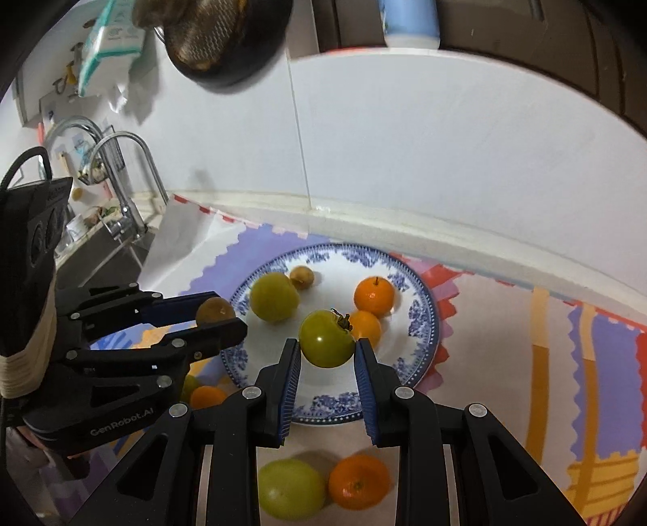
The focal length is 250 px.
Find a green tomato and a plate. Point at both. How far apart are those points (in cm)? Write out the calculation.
Green tomato: at (326, 339), depth: about 11.2 cm
Plate: at (421, 320), depth: about 22.4 cm
Difference in the image plane: about 9.0 cm
Depth difference = 22.4 - 11.2 = 11.2 cm
Distance = sqrt(difference in the image plane^2 + depth difference^2) = sqrt(9.0^2 + 11.2^2) = 14.4 cm
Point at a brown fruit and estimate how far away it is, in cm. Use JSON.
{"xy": [214, 310], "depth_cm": 14.8}
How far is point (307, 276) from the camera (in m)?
0.271
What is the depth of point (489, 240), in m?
0.237
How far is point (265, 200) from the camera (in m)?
0.363
